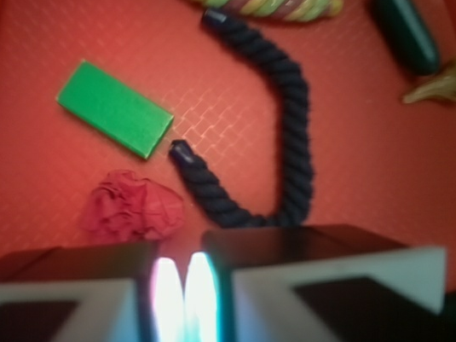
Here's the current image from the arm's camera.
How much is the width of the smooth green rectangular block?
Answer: approximately 2.8 centimetres
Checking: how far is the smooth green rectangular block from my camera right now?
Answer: approximately 15.3 centimetres
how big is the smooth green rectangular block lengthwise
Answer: approximately 6.0 centimetres
